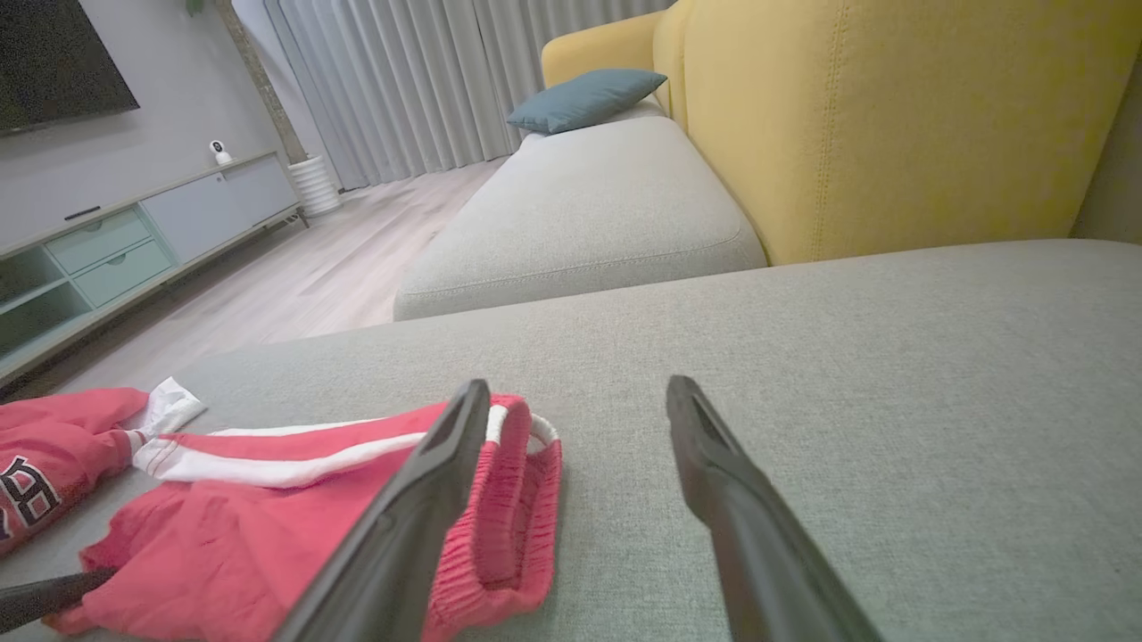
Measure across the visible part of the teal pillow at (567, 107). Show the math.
Actual size ≈ 52.7 cm
Edges: (520, 127), (654, 72)
Size in pixels = √((654 − 520)² + (127 − 72)²) = 145 px
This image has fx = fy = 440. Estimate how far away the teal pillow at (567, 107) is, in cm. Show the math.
Depth = focal length × actual size ÷ size in pixels = 440 × 52.7 ÷ 145 = 159.9 cm
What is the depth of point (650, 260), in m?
0.580
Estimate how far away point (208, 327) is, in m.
1.738
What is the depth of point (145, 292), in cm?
189.7
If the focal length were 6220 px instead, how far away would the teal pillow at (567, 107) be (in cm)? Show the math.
Depth = focal length × actual size ÷ size in pixels = 6220 × 52.7 ÷ 145 = 2260.6 cm
